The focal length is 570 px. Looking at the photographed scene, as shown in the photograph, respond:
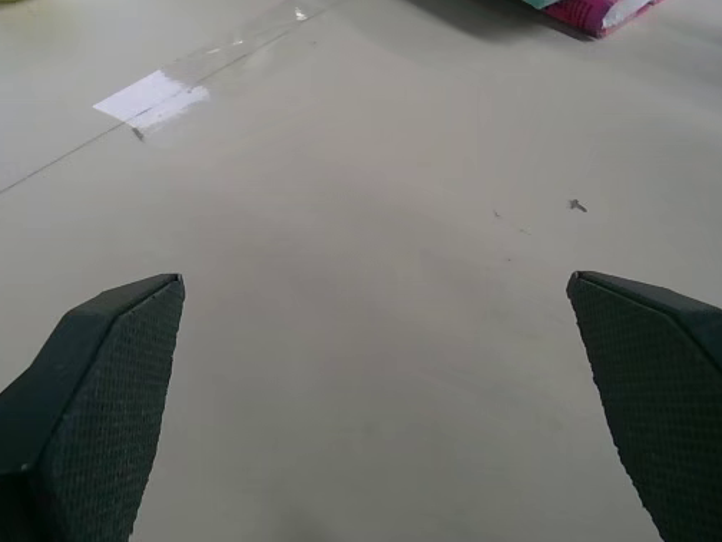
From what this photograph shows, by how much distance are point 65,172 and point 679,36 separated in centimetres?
37.7

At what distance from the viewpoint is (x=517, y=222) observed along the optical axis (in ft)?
0.770

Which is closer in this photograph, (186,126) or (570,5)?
(186,126)

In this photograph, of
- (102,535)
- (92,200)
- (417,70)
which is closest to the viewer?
(102,535)

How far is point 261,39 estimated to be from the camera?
0.324m

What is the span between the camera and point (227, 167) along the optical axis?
9.59 inches

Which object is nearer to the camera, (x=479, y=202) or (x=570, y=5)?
(x=479, y=202)

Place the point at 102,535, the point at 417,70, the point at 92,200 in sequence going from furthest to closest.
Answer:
the point at 417,70, the point at 92,200, the point at 102,535

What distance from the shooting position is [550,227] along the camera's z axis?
0.235 meters

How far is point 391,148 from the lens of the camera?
0.260 metres

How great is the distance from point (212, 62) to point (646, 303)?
0.914ft

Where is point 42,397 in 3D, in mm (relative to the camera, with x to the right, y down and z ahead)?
(-35, 14, 60)

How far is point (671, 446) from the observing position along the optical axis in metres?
0.077

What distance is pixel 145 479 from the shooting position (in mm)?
79

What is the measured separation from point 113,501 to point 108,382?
0.59 inches

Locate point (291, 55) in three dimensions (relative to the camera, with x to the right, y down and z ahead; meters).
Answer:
(-0.039, -0.122, 0.314)

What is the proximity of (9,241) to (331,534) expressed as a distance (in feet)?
0.536

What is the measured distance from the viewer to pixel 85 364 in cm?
6.4

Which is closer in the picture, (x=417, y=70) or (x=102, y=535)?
(x=102, y=535)

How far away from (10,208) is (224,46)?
0.156 m

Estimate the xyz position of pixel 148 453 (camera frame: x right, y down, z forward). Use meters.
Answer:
(-0.031, 0.027, 0.081)

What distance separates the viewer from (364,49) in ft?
1.069

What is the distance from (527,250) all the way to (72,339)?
0.185 m
